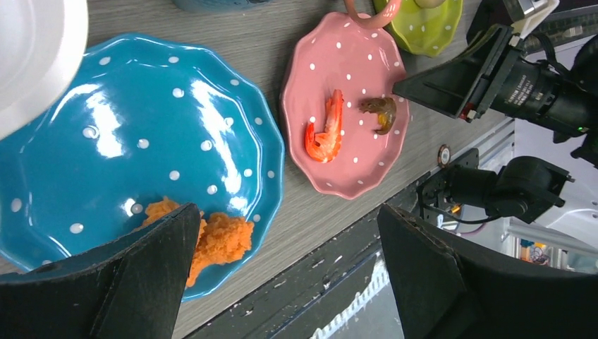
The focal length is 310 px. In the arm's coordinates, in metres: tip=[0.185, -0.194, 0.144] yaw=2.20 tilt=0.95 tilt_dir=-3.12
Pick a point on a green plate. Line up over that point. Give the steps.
Green plate: pixel (422, 27)
Where the gripper would land: (198, 175)
Offset right in the picture ~ 0.314 m
Offset up in the picture ~ 0.173 m
Picture right, in the arm's axes = (cos(yaw), sin(yaw)) = (cos(2.20), sin(2.20)) = (-0.589, 0.808)
Picture up, in the arm's axes = (-sin(yaw), cos(yaw)) = (-0.808, -0.589)
Move = offset right * picture right + offset up * picture up = 0.314 * (-0.589, 0.808) + 0.173 * (-0.808, -0.589) = (-0.325, 0.152) m
Target = tip + move = (0.185, -0.194) + (-0.325, 0.152) = (-0.140, -0.042) m
Distance to move = sqrt((-0.325)**2 + 0.152**2) = 0.359 m
Lined up before moving (within 0.02 m)? 0.359 >= 0.02, so no
